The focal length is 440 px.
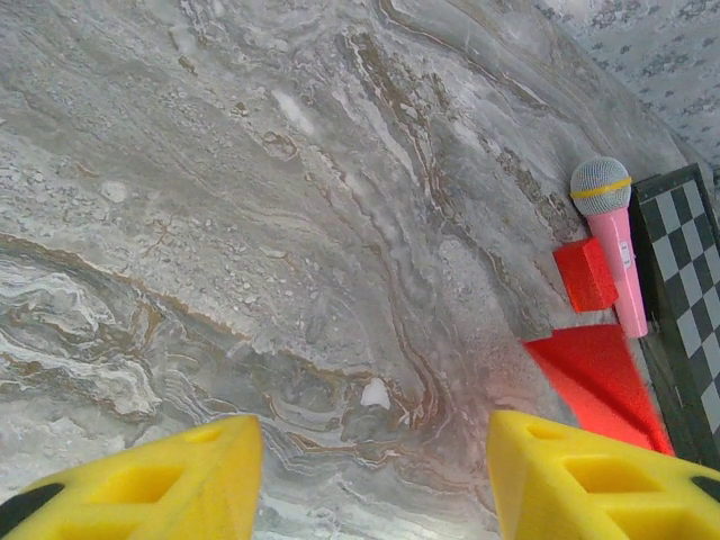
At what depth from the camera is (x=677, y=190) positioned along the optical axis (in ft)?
1.588

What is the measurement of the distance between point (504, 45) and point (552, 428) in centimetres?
42.2

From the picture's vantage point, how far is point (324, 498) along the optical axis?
24.0cm

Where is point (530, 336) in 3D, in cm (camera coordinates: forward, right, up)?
(36.2, 13.6, -5.4)

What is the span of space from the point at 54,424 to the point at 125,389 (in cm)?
2.8

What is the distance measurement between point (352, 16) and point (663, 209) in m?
0.369

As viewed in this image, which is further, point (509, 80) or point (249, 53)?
point (509, 80)

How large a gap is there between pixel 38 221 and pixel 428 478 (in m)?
0.256

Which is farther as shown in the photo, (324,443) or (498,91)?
(498,91)

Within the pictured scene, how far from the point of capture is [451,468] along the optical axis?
0.962 feet

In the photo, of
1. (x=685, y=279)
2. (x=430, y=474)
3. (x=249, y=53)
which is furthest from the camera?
(x=685, y=279)

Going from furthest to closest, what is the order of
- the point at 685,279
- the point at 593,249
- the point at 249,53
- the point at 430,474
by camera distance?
1. the point at 685,279
2. the point at 593,249
3. the point at 430,474
4. the point at 249,53

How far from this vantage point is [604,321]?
430 mm

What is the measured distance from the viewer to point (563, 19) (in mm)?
480

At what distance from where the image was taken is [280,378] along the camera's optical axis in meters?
0.238

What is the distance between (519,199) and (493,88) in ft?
0.336

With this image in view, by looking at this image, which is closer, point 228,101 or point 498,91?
point 228,101

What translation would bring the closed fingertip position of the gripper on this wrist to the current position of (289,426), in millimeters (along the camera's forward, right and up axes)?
(144, -42, -49)

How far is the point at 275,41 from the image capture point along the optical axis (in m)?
0.272

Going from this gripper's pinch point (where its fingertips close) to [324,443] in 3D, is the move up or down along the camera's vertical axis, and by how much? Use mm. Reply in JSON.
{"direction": "down", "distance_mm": 62}

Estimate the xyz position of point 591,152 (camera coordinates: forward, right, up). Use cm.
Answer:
(47.1, 24.3, 12.7)

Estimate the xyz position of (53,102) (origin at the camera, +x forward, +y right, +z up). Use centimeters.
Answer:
(20.0, -14.3, 7.7)

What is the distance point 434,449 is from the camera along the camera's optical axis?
288 millimetres

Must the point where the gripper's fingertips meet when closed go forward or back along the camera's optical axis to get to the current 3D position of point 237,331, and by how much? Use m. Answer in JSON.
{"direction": "forward", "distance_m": 0.137}

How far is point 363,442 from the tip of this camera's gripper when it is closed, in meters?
0.179

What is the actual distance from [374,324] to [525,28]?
0.356m

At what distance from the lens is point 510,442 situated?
0.261 feet
